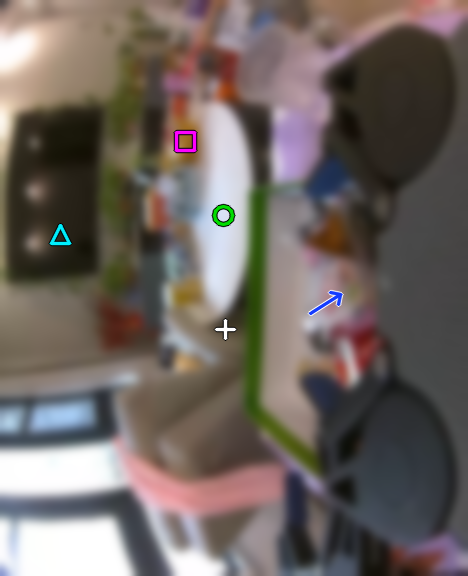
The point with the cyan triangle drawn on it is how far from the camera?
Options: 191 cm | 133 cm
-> 191 cm
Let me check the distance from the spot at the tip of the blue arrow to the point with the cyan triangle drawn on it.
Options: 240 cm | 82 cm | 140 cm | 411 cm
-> 240 cm
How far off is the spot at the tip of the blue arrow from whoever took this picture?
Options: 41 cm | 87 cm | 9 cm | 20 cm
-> 20 cm
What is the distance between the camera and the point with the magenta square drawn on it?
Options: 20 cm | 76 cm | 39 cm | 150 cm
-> 76 cm
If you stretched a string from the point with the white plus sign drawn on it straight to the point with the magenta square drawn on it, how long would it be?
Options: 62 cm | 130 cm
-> 62 cm
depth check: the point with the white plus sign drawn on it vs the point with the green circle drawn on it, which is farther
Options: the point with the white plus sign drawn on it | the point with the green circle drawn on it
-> the point with the white plus sign drawn on it
